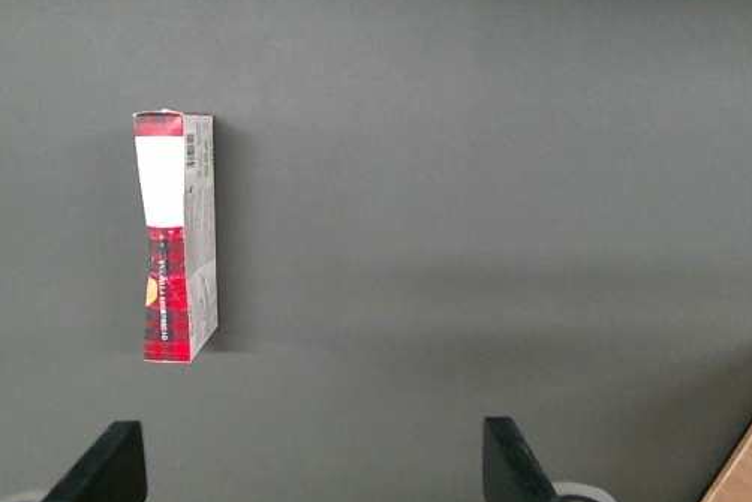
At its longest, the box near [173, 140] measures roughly 20 centimeters.
